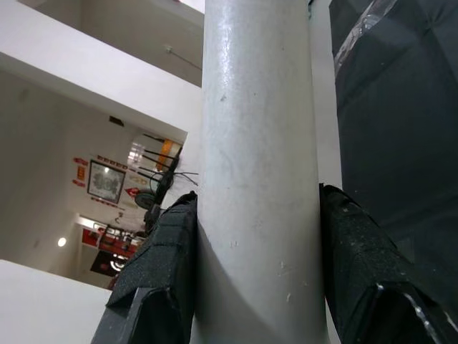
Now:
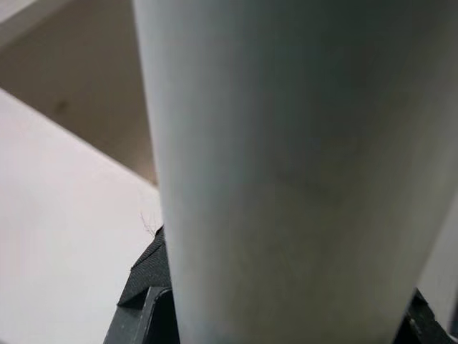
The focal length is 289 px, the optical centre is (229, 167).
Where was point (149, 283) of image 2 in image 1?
on the gripper
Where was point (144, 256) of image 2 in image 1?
on the gripper
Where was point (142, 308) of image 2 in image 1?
on the gripper
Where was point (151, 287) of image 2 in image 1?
on the gripper
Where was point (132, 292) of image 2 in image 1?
on the gripper
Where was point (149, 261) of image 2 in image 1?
on the gripper
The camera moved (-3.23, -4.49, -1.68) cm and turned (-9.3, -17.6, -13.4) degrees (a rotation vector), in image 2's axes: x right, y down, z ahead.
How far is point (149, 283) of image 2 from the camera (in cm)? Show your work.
In image 1: it moves with the camera, so can't triangulate
Estimated depth ≈ 6.5 cm
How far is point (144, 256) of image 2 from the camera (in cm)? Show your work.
In image 1: it moves with the camera, so can't triangulate
Estimated depth ≈ 7.5 cm
